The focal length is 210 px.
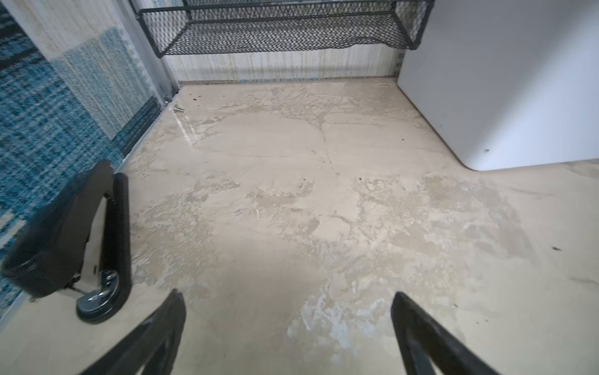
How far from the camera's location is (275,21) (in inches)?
12.96

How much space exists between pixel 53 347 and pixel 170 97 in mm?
357

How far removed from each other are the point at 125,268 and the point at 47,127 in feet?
0.667

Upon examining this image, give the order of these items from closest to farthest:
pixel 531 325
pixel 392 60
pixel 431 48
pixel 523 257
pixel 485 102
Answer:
pixel 531 325 → pixel 523 257 → pixel 485 102 → pixel 431 48 → pixel 392 60

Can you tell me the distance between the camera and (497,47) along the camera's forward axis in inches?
6.99

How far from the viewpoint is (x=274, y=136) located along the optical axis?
0.933ft

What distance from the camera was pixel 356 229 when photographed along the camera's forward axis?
192 mm

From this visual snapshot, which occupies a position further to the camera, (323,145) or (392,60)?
(392,60)

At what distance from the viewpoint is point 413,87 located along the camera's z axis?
0.987 feet

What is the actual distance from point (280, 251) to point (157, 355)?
0.115m

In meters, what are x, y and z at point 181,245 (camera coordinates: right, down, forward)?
(-0.099, 0.055, 0.194)

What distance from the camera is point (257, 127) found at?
299 mm

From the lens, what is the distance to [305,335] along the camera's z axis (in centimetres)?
14.6

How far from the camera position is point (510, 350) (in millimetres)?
134

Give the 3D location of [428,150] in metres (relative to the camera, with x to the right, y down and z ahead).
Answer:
(0.168, -0.035, 0.248)

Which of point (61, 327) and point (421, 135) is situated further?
point (421, 135)

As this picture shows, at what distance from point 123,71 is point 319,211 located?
38.3cm

